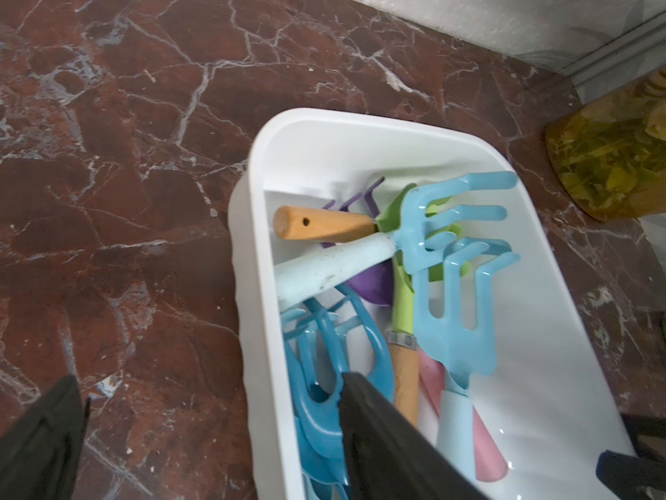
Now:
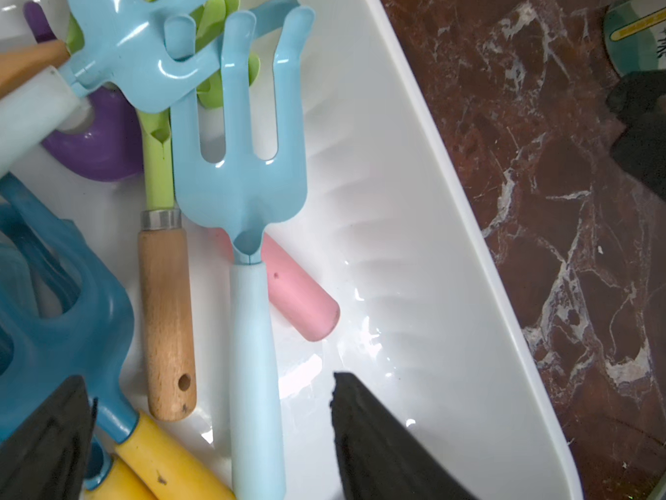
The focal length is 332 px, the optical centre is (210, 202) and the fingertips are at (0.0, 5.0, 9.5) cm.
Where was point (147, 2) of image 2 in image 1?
[425, 216]
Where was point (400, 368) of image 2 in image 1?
out of view
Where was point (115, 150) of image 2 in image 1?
[374, 285]
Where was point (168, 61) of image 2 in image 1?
[421, 248]
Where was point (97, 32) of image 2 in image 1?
[405, 223]
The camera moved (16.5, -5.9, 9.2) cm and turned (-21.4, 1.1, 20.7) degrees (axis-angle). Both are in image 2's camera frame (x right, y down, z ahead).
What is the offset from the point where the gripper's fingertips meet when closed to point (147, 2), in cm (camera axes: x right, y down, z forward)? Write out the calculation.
Match in image 1: (425, 216)
Lens distortion: small
With the camera's turn undone = (425, 216) rotated by (21.4, -1.1, -20.7) degrees = (404, 5)
Shift in x = 404 - 147 = 257 px
Pixels from centre = 404 - 210 = 194 px
Depth = (focal length · move right - pixels from centre · move ahead) / shift = (332 · 16.5 - 194 · 9.2) / 257 = (5478 - 1784.8) / 257 = 3693.2 / 257 = 14.4 cm
Right of the camera ≈ -2.7 cm
Down from the camera ≈ -8.2 cm
From the fingertips = (right, down, depth) - fingertips = (-2.7, -8.2, 14.4) - (0.0, 5.0, 9.5) = (-2.7, -13.2, 4.9) cm
Between the fingers? no
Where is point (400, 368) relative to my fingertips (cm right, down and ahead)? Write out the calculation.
Match in image 1: out of view, so can't triangulate
Estimated depth ≈ 19.5 cm
Right of the camera ≈ 11.2 cm
Down from the camera ≈ 9.1 cm
From the fingertips = (right, down, depth) - fingertips = (11.2, 9.1, 19.5) - (0.0, 5.0, 9.5) = (11.2, 4.1, 10.0) cm
Between the fingers? no
